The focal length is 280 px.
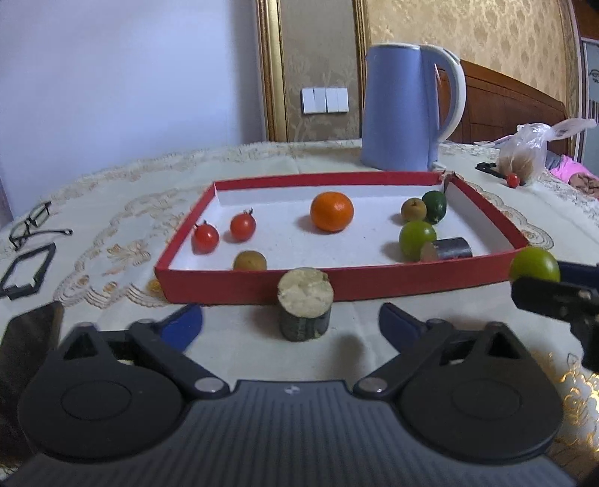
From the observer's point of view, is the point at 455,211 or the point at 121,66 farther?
the point at 121,66

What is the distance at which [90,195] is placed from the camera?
47.8cm

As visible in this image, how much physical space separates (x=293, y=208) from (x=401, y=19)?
1110mm

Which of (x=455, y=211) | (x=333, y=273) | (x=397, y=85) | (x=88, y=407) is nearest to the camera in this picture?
(x=88, y=407)

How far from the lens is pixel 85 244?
0.974 ft

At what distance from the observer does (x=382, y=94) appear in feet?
1.345

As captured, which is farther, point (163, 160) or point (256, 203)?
point (163, 160)

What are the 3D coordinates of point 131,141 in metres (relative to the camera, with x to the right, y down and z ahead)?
(-0.587, -0.350, 0.864)

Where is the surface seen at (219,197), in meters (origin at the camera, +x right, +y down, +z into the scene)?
(-0.092, -0.051, 0.350)

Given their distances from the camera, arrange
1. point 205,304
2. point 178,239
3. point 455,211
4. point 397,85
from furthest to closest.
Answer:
point 397,85 > point 455,211 > point 178,239 > point 205,304

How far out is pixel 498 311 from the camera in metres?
0.165

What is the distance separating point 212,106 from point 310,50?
401mm

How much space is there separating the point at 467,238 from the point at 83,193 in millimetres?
703

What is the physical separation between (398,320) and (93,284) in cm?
26.8

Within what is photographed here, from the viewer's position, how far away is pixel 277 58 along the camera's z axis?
0.780m

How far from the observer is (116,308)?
0.196 metres

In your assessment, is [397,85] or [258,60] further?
[258,60]

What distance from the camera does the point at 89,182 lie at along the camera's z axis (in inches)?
22.09

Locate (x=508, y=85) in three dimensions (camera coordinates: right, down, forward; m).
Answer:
(1.207, -0.841, 1.016)

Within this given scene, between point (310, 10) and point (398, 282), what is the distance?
988 millimetres

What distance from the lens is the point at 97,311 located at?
19.2 centimetres

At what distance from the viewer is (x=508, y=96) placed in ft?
3.397

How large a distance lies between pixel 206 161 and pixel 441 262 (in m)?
0.531
